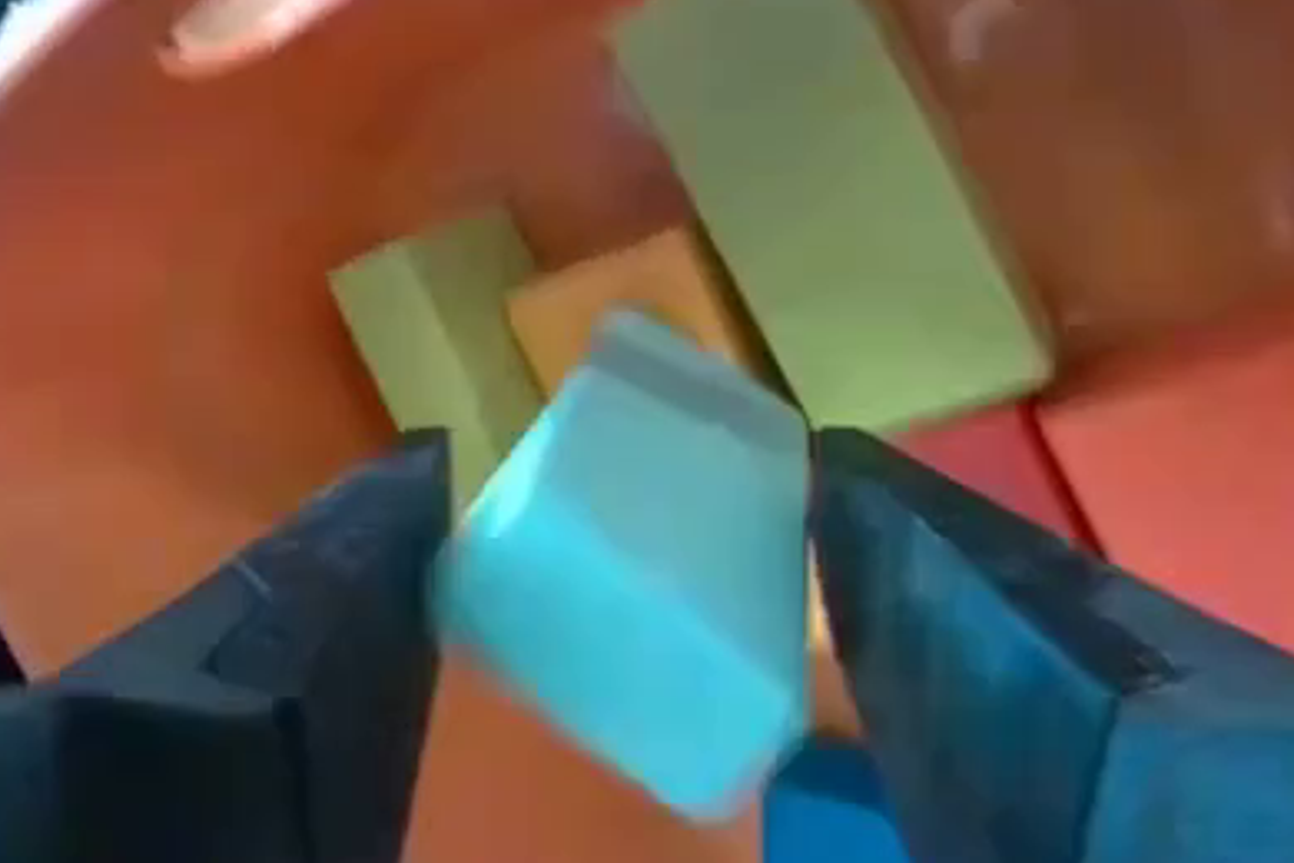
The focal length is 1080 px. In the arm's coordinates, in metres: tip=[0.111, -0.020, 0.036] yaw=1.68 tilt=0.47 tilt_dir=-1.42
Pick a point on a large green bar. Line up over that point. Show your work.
Large green bar: pixel (837, 217)
Spot straight below the gripper: (643, 482)
Offset right in the image ≈ 0.010 m
Offset up in the image ≈ 0.020 m
Image right, in the arm's axes = (cos(yaw), sin(yaw)) = (cos(1.68), sin(1.68)) = (-0.109, 0.994)
Image up, in the arm's axes = (-sin(yaw), cos(yaw)) = (-0.994, -0.109)
Move = offset right * image right + offset up * image up = 0.010 * (-0.109, 0.994) + 0.020 * (-0.994, -0.109) = (-0.021, 0.008) m
Goal = tip + move = (0.111, -0.020) + (-0.021, 0.008) = (0.090, -0.012) m
Length of the move = sqrt((-0.021)^2 + 0.008^2) = 0.022 m
Lined up before moving (within 0.02 m)? 0.022 >= 0.02, so no
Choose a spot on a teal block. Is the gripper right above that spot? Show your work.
Teal block: pixel (635, 559)
Spot straight below the gripper: (643, 482)
Offset right in the image ≈ 0.009 m
Offset up in the image ≈ 0.010 m (measured in the arm's xy plane; from this camera angle, the point appears below the landing spot)
Image right, in the arm's axes = (cos(yaw), sin(yaw)) = (cos(1.68), sin(1.68)) = (-0.109, 0.994)
Image up, in the arm's axes = (-sin(yaw), cos(yaw)) = (-0.994, -0.109)
Move = offset right * image right + offset up * image up = 0.009 * (-0.109, 0.994) + 0.010 * (-0.994, -0.109) = (-0.011, 0.008) m
Goal = tip + move = (0.111, -0.020) + (-0.011, 0.008) = (0.100, -0.012) m
Length of the move = sqrt((-0.011)^2 + 0.008^2) = 0.014 m
Lined up (within 0.02 m)? 0.014 < 0.02, so yes
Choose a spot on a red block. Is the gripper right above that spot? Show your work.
Red block: pixel (1219, 502)
Spot straight below the gripper: (643, 482)
Offset right in the image ≈ 0.055 m
Offset up in the image ≈ -0.006 m
Image right, in the arm's axes = (cos(yaw), sin(yaw)) = (cos(1.68), sin(1.68)) = (-0.109, 0.994)
Image up, in the arm's axes = (-sin(yaw), cos(yaw)) = (-0.994, -0.109)
Move = offset right * image right + offset up * image up = 0.055 * (-0.109, 0.994) + (-0.006) * (-0.994, -0.109) = (0.000, 0.055) m
Goal = tip + move = (0.111, -0.020) + (0.000, 0.055) = (0.111, 0.035) m
Length of the move = sqrt(0.000^2 + 0.055^2) = 0.055 m
Lined up (within 0.02 m)? 0.055 >= 0.02, so no
